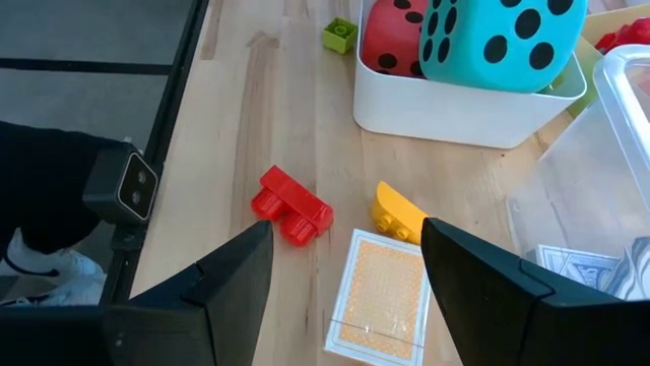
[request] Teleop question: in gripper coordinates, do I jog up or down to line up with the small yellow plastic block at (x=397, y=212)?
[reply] To aim directly at the small yellow plastic block at (x=397, y=212), the end effector must shift, in its own frame, down.
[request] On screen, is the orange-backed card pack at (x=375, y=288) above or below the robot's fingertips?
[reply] The orange-backed card pack at (x=375, y=288) appears below the robot's fingertips in the photo.
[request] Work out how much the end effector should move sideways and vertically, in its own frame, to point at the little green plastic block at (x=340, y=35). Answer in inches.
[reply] It's 0.3 in to the right and 3.1 in up in the gripper's frame.
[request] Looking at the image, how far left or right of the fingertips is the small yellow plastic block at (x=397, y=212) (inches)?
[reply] Probably 1.9 in to the right.
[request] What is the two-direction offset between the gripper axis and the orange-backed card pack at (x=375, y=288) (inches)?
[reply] Aligning the claw with the orange-backed card pack at (x=375, y=288) in the end effector's frame takes 1.1 in to the right and 4.1 in down.
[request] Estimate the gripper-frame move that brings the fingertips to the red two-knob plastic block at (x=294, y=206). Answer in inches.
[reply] In the gripper's own frame, the offset from the fingertips to the red two-knob plastic block at (x=294, y=206) is 1.3 in to the left, 2.1 in down and 5.4 in forward.
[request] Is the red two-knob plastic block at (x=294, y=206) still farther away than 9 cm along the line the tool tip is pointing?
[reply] Yep
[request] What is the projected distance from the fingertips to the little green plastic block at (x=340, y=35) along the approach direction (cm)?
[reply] Around 31.9 cm forward.
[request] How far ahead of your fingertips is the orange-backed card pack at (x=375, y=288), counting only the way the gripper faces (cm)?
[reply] About 10.5 cm along the axis.
